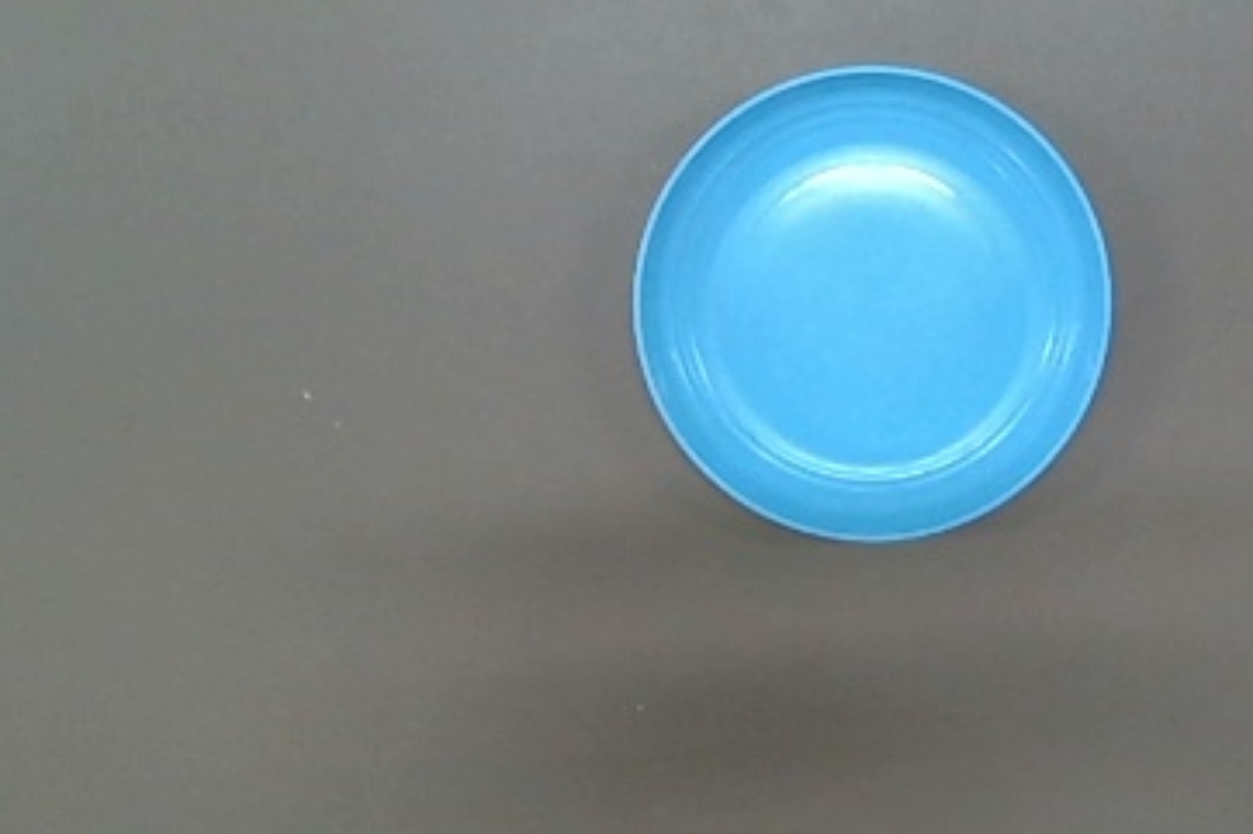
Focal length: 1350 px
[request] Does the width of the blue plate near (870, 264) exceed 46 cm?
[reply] No
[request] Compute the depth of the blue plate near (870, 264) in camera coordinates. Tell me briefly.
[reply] In camera coordinates, the blue plate near (870, 264) has a depth of 57.0 cm.
